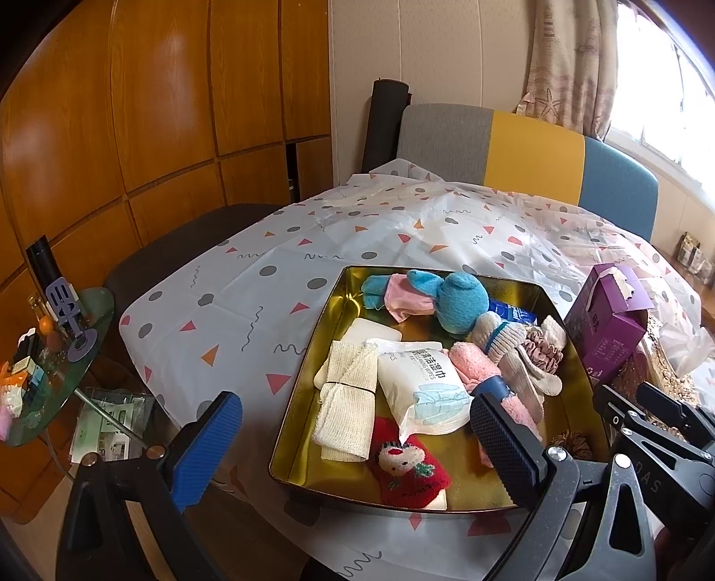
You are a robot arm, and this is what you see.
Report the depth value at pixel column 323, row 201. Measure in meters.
Pixel column 323, row 201 lies at roughly 0.781 m from the camera.
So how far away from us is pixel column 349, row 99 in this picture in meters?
The camera sees pixel column 349, row 99 at a depth of 1.171 m.
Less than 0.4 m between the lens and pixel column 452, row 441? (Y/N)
Y
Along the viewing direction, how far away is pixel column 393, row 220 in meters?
Pixel column 393, row 220 has a depth from the camera of 0.561 m.
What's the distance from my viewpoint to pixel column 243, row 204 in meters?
Pixel column 243, row 204 is at a depth of 0.819 m.
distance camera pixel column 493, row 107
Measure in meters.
Looking through the camera, pixel column 493, row 107 is about 0.858 m away.
